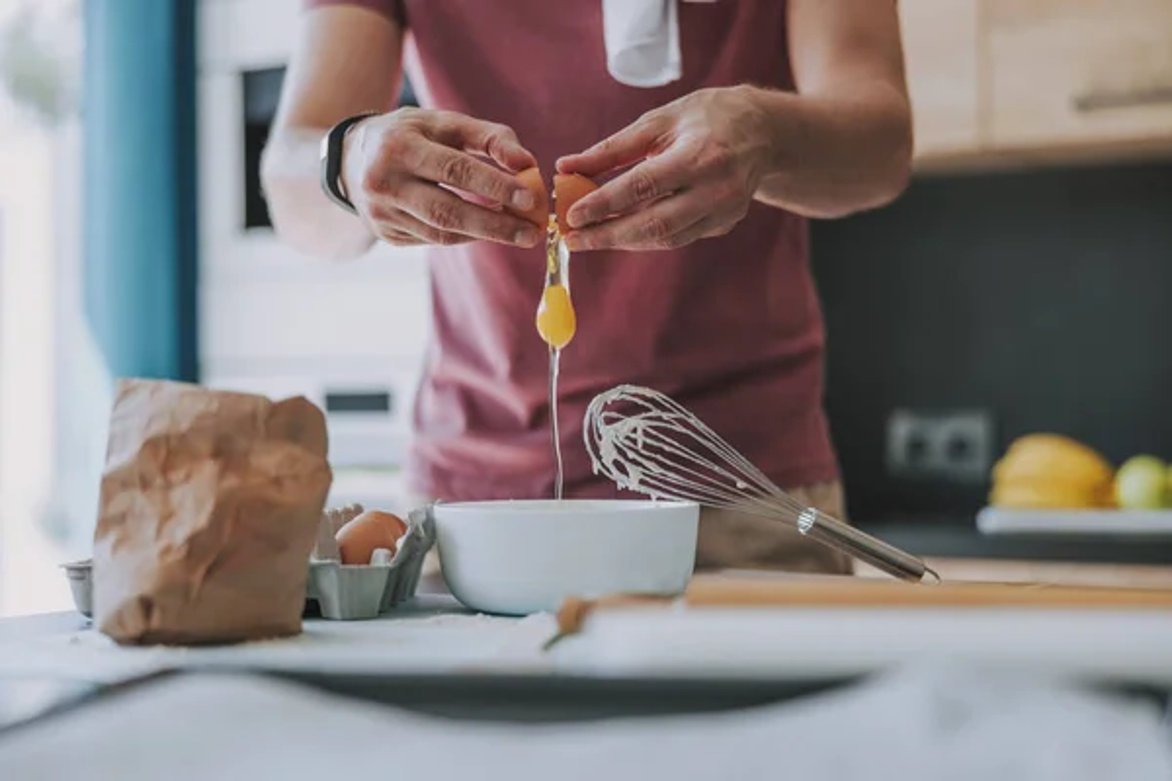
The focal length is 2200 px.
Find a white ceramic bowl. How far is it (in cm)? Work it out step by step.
Pixel: (563, 551)
Edge pixels: (440, 557), (694, 543)
Apparent size = sqrt((694 - 440)**2 + (557 - 543)**2) = 254 px
Physical size ~ 15.7 cm
Distance = focal length * physical size / apparent size = 2200 * 15.7 / 254 = 136.0 cm
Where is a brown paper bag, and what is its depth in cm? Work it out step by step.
Pixel: (206, 514)
Edge pixels: (170, 643), (239, 393)
Apparent size = sqrt((239 - 170)**2 + (643 - 393)**2) = 259 px
Physical size ~ 14.7 cm
Distance = focal length * physical size / apparent size = 2200 * 14.7 / 259 = 124.9 cm
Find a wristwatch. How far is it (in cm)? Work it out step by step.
Pixel: (336, 161)
Edge pixels: (333, 200), (346, 118)
Apparent size = sqrt((346 - 333)**2 + (200 - 118)**2) = 83 px
Physical size ~ 6.2 cm
Distance = focal length * physical size / apparent size = 2200 * 6.2 / 83 = 164.3 cm
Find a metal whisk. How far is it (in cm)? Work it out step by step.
Pixel: (710, 471)
Edge pixels: (588, 412), (936, 576)
Apparent size = sqrt((936 - 588)**2 + (576 - 412)**2) = 385 px
Physical size ~ 28.7 cm
Distance = focal length * physical size / apparent size = 2200 * 28.7 / 385 = 164.0 cm
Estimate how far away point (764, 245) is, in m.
1.808
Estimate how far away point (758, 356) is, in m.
1.769
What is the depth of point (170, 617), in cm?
123.2
